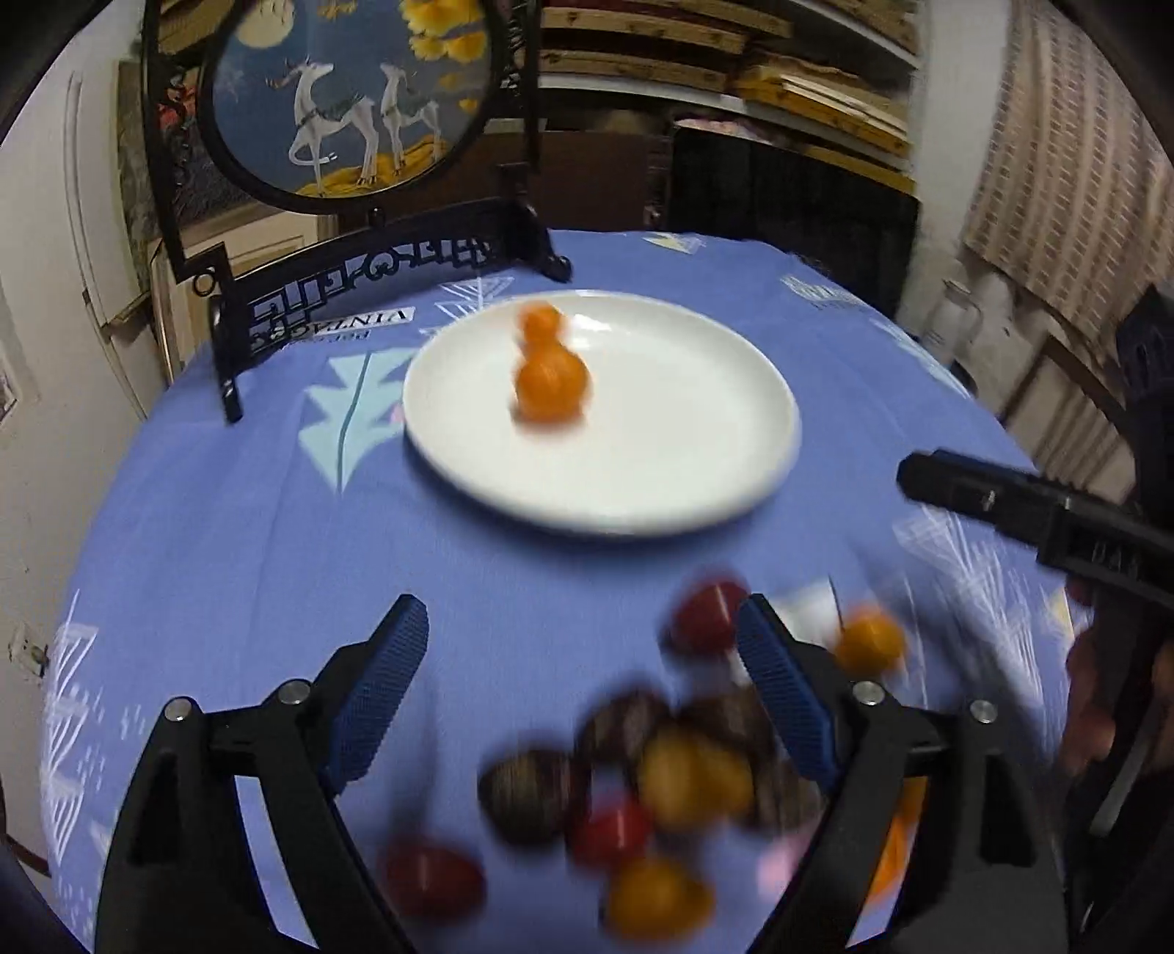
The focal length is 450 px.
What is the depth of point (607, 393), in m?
0.320
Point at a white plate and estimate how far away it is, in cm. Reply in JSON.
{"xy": [683, 470], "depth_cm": 26.7}
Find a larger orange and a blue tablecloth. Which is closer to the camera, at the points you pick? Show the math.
Larger orange: pixel (552, 386), depth ≈ 27.1 cm
Blue tablecloth: pixel (243, 558), depth ≈ 20.7 cm
Compare the depths: 20.7 < 27.1
Answer: blue tablecloth
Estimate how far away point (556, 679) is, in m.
0.183
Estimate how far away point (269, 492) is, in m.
0.243
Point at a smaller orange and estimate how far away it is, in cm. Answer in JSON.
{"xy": [540, 323], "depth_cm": 31.9}
